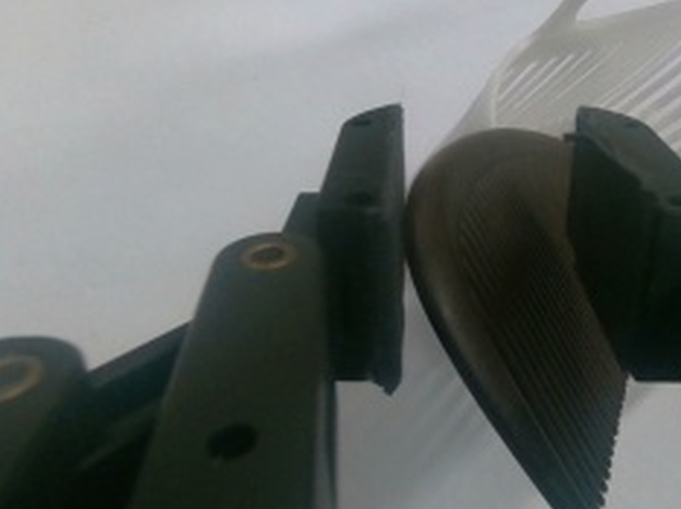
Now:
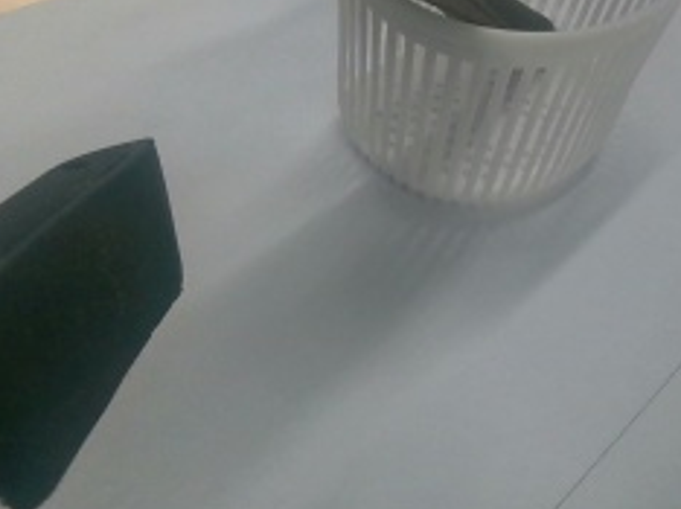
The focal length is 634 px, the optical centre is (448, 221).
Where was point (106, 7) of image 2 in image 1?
out of view
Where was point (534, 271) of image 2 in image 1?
hidden
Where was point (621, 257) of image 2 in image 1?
[647, 448]
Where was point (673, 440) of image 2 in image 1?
out of view
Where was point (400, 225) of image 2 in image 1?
[431, 373]
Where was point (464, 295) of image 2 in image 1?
[482, 477]
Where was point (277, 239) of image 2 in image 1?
hidden
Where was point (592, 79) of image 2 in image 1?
out of view
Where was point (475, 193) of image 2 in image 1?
hidden
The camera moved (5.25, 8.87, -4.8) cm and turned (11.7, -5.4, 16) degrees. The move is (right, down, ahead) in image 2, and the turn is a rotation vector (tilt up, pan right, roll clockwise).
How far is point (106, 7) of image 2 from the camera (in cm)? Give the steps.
Match in image 1: out of view, so can't triangulate
Depth ≈ 28.8 cm
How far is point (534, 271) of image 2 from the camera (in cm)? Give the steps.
Match in image 1: hidden, so can't triangulate
Depth ≈ 24.4 cm
